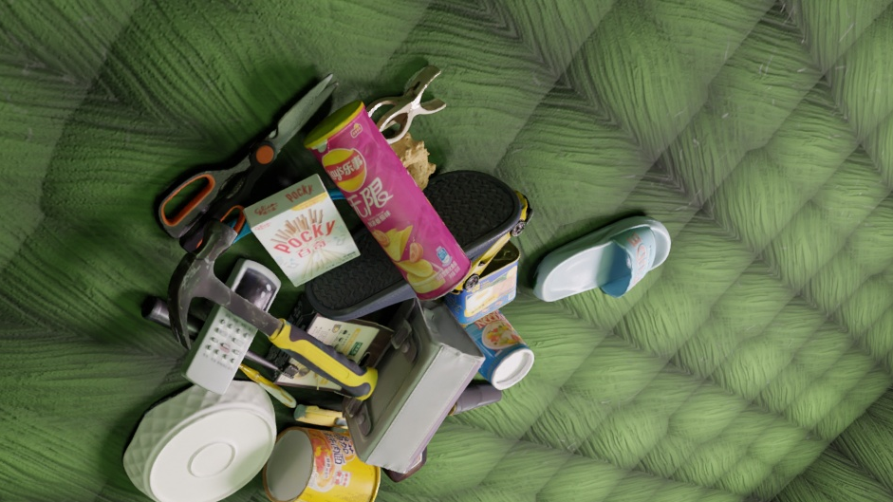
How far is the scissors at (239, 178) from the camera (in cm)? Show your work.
Edges: (159, 225), (337, 85)
True span parallel to the image plane ~ 22.8 cm
Apparent span = sqrt((337 - 159)**2 + (225 - 85)**2) = 226 px
Focal length ~ 870 px
Distance from the camera = focal length * true span / apparent span = 870 * 22.8 / 226 = 87.8 cm
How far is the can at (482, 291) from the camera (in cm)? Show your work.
Edges: (450, 312), (519, 252)
True span parallel to the image plane ~ 12.1 cm
Apparent span = sqrt((519 - 450)**2 + (312 - 252)**2) = 91 px
Distance from the camera = focal length * true span / apparent span = 870 * 12.1 / 91 = 115.7 cm
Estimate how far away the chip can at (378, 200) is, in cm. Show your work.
Edges: (329, 117), (448, 291)
True span parallel to the image plane ~ 21.9 cm
Apparent span = sqrt((448 - 329)**2 + (291 - 117)**2) = 211 px
Distance from the camera = focal length * true span / apparent span = 870 * 21.9 / 211 = 90.3 cm
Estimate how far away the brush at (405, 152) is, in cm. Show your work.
Edges: (239, 239), (422, 141)
True span parallel to the image plane ~ 22.4 cm
Apparent span = sqrt((422 - 239)**2 + (239 - 141)**2) = 208 px
Distance from the camera = focal length * true span / apparent span = 870 * 22.4 / 208 = 93.7 cm
